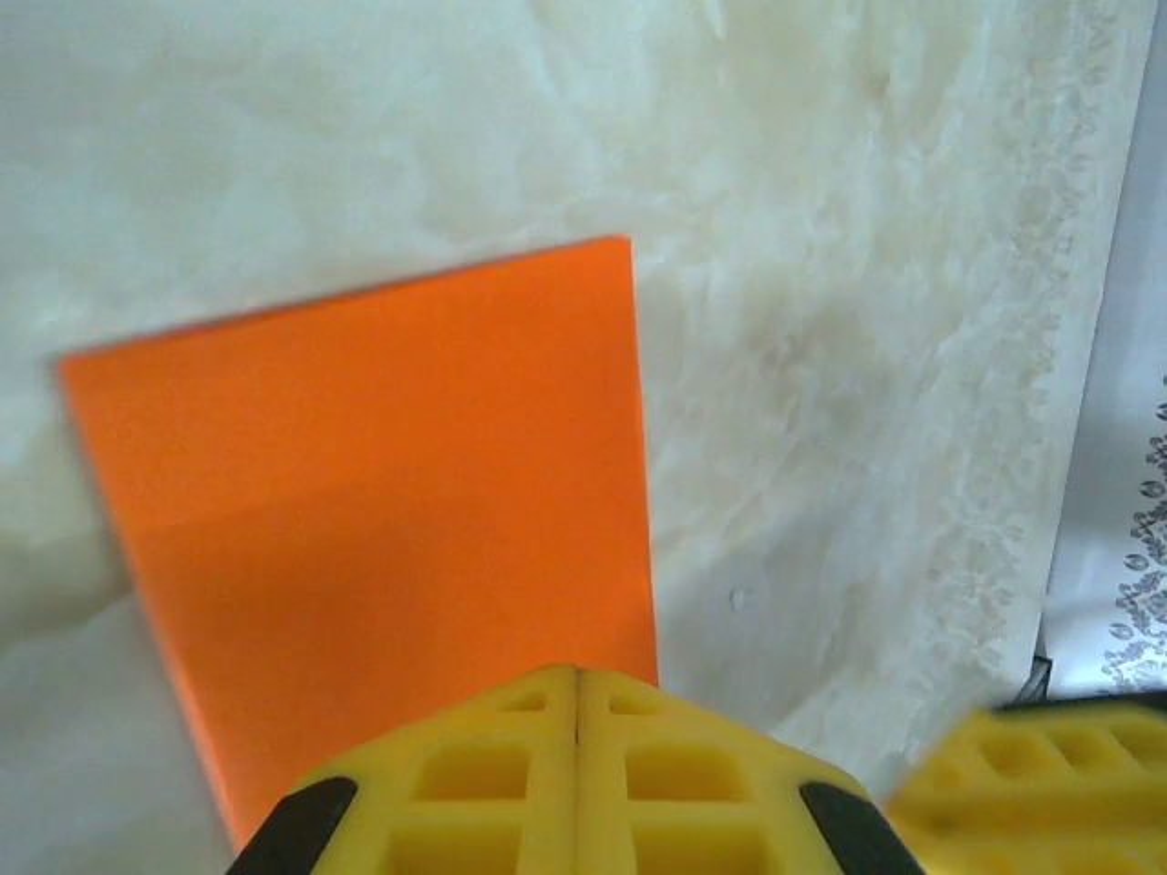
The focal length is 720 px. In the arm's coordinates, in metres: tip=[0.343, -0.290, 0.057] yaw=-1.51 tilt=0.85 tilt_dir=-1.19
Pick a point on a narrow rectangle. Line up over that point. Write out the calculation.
Narrow rectangle: pixel (385, 494)
Where the gripper would land: (402, 611)
Offset right in the picture: about -0.003 m
Offset up in the picture: about 0.021 m
Picture right, in the arm's axes = (cos(yaw), sin(yaw)) = (cos(-1.51), sin(-1.51)) = (0.061, -0.998)
Picture up, in the arm's axes = (-sin(yaw), cos(yaw)) = (0.998, 0.061)
Move = offset right * picture right + offset up * picture up = -0.003 * (0.061, -0.998) + 0.021 * (0.998, 0.061) = (0.021, 0.004) m
Target = tip + move = (0.343, -0.290) + (0.021, 0.004) = (0.364, -0.286) m
Distance to move = sqrt(0.021^2 + 0.004^2) = 0.021 m
Lined up before moving (within 0.02 m)? 0.021 >= 0.02, so no
